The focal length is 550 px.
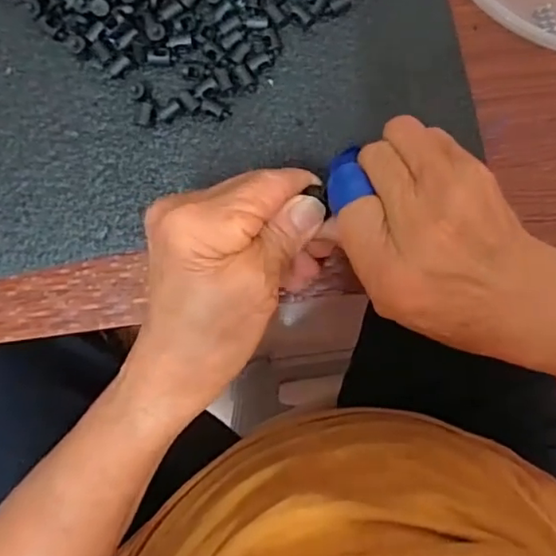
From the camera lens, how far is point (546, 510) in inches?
13.53

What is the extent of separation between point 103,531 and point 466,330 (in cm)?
18.1

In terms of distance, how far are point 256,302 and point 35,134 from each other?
17.0 cm

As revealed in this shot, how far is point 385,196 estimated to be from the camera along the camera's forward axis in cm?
21.7

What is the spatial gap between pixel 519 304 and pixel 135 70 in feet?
0.761

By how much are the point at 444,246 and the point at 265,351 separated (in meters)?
0.663

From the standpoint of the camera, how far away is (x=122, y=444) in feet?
0.806

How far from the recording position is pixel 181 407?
0.793 feet

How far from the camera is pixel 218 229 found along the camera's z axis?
21.6cm

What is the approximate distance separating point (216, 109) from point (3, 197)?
11.9 cm

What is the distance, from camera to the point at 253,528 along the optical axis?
31.1 centimetres

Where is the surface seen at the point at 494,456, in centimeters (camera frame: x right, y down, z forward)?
(14.6, 11.5, 36.6)

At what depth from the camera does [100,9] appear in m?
0.294

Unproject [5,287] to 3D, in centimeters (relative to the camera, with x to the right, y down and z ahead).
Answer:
(-14.1, 0.1, 32.6)

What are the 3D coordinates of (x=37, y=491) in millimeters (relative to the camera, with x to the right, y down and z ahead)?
(-99, 87, 274)

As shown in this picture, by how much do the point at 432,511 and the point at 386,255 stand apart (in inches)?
6.56

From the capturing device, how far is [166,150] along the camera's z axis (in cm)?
30.6

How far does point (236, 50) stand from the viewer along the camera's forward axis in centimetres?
29.4
